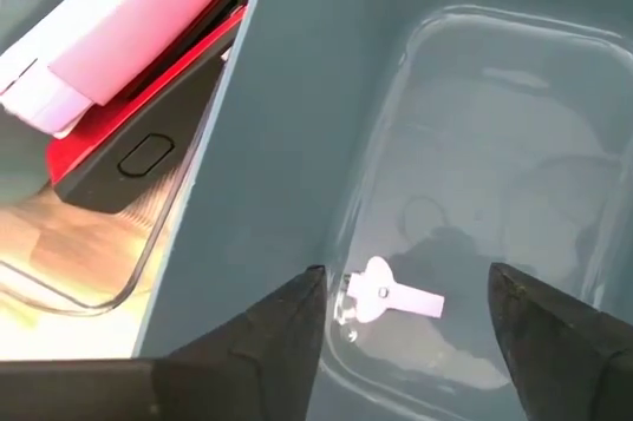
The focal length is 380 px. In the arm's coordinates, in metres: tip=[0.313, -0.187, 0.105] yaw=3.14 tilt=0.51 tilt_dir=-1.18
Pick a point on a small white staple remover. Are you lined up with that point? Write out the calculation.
Small white staple remover: pixel (390, 296)
Going straight down, the gripper lands at: (434, 269)
Error right in the picture ≈ -0.022 m
Error up in the picture ≈ -0.013 m
Picture right, in the arm's axes = (cos(yaw), sin(yaw)) = (cos(3.14), sin(3.14)) = (-1.000, 0.002)
Picture up, in the arm's axes = (-sin(yaw), cos(yaw)) = (-0.002, -1.000)
Move = error right * picture right + error up * picture up = -0.022 * (-1.000, 0.002) + (-0.013) * (-0.002, -1.000) = (0.022, 0.013) m
Goal = tip + move = (0.313, -0.187) + (0.022, 0.013) = (0.335, -0.174) m
Length of the move = sqrt(0.022^2 + 0.013^2) = 0.026 m
Lined up (within 0.02 m)? 0.026 >= 0.02, so no
